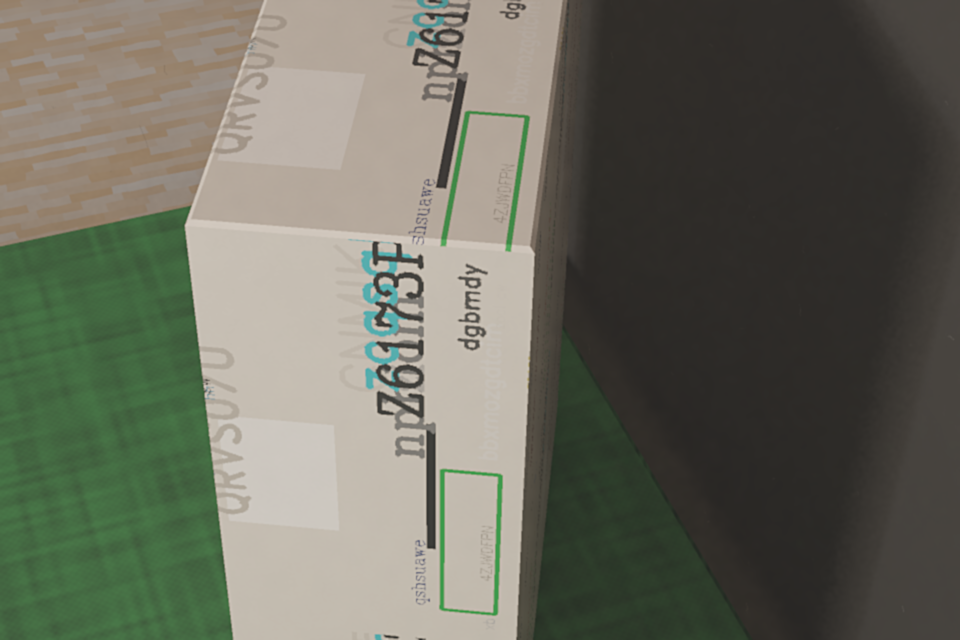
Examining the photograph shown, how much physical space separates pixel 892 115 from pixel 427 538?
145mm

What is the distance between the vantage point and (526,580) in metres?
0.394

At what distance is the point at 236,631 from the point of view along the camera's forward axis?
14.43 inches

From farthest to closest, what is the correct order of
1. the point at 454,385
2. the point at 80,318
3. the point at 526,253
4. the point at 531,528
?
1. the point at 80,318
2. the point at 531,528
3. the point at 454,385
4. the point at 526,253

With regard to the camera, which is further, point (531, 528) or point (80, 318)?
point (80, 318)

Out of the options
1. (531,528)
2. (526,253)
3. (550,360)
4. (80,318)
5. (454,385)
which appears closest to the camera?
(526,253)

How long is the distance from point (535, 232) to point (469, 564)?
0.078 metres

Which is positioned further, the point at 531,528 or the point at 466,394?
the point at 531,528

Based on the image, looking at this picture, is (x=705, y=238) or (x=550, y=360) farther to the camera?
(x=705, y=238)

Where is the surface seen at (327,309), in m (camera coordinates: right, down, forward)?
(-0.025, -0.002, 0.306)

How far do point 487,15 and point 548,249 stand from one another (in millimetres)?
47

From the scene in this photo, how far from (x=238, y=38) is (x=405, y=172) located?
1.724 m

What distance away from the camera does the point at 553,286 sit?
0.414 m

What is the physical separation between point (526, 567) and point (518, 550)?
1.83 inches

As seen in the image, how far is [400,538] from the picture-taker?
343mm

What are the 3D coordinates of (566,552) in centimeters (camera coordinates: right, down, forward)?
(2.4, 6.5, 51.9)

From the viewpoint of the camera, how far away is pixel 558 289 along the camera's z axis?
1.508 ft

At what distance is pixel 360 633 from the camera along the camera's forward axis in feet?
1.190

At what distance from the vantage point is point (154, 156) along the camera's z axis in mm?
1835

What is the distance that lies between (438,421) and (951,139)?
13.4cm

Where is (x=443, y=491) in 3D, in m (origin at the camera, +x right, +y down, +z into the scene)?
(-0.007, 0.031, 0.333)

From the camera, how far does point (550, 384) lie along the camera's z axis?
45.8cm

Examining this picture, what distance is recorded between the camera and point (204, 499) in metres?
0.532
